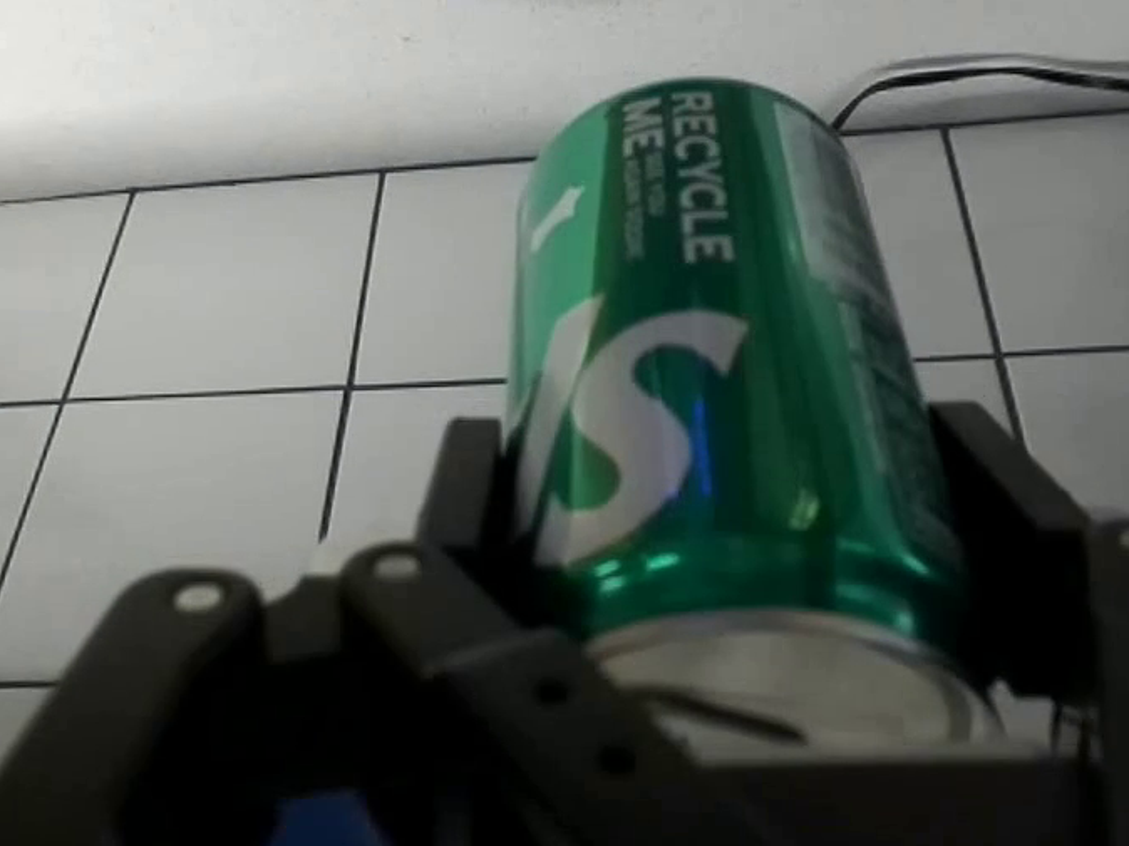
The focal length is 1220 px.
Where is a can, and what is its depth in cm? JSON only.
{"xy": [731, 518], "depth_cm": 12.7}
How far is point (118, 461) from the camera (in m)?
0.80
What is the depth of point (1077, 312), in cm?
74.9
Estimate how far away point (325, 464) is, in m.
0.77
